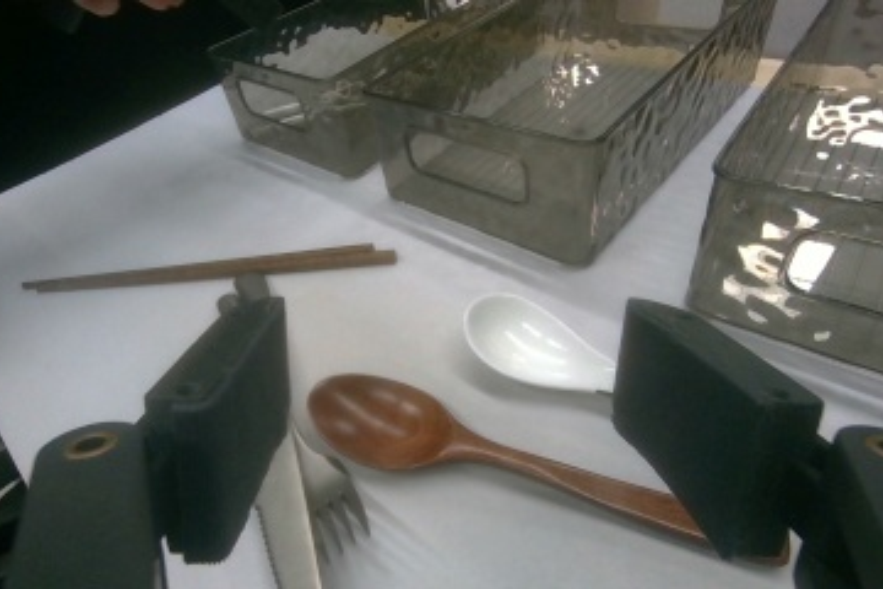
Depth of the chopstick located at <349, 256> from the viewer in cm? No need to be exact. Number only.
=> 33
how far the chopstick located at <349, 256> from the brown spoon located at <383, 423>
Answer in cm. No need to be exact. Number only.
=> 13
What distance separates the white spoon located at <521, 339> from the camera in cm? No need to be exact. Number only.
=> 25
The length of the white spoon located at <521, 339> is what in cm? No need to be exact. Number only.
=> 7
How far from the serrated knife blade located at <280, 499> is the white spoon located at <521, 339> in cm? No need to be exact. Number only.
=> 12
